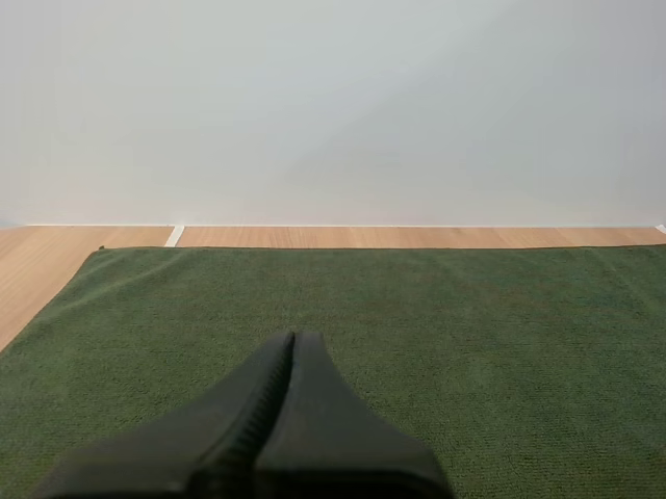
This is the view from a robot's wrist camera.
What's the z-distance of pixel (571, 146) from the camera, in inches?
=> 18.3 inches.
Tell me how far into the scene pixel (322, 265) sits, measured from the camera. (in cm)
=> 41.6 centimeters.
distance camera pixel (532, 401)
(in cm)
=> 27.7 centimeters.
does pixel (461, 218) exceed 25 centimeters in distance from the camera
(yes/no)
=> Yes.
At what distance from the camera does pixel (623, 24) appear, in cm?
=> 40.1 centimeters.
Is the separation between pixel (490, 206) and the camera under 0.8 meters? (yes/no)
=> Yes.
